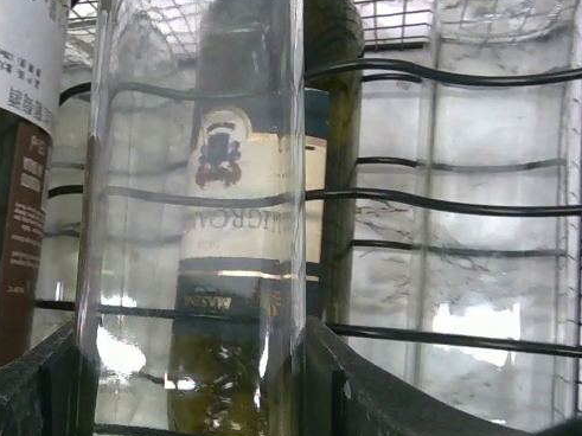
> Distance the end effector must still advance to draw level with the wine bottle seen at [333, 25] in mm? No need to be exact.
128 mm
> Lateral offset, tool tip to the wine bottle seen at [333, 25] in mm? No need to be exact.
54 mm right
